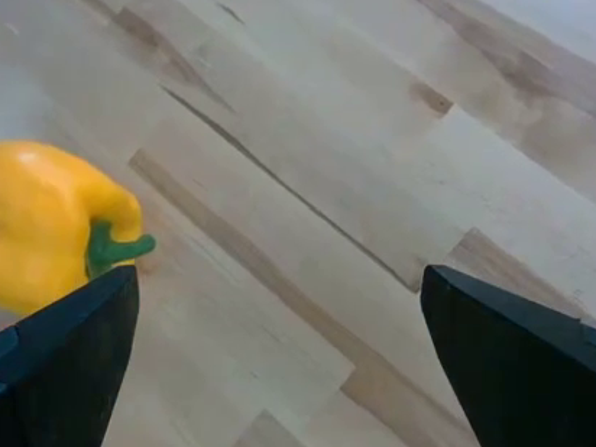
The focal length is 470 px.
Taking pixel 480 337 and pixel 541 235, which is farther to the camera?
pixel 541 235

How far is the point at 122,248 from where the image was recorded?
0.634 ft

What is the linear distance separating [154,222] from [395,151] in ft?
0.421

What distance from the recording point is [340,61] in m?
0.251

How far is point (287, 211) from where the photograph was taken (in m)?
0.240

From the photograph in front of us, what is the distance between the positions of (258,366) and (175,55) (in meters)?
0.170

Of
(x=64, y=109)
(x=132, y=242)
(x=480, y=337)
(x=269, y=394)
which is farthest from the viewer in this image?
(x=64, y=109)

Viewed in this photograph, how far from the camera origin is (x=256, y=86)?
24.9cm

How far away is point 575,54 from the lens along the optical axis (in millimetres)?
251

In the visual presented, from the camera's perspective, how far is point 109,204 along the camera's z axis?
0.622ft

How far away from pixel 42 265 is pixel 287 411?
0.427ft

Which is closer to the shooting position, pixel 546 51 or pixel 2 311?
pixel 2 311

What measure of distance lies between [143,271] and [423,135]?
0.157m

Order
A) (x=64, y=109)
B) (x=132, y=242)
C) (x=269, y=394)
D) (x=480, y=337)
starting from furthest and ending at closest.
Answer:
(x=64, y=109) → (x=269, y=394) → (x=132, y=242) → (x=480, y=337)

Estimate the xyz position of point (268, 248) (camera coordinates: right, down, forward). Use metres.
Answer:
(-0.015, 0.012, 0.237)

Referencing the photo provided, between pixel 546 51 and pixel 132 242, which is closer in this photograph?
pixel 132 242

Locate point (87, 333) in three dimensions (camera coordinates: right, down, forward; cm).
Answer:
(-3.5, 1.8, 7.6)

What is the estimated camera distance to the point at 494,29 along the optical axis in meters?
0.253

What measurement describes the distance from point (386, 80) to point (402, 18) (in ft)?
0.118

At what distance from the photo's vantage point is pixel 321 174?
0.242 meters

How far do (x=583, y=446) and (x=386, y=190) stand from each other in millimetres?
178

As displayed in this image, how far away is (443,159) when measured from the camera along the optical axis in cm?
24.4

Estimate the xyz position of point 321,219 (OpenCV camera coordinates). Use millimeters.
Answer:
(11, -2, 239)
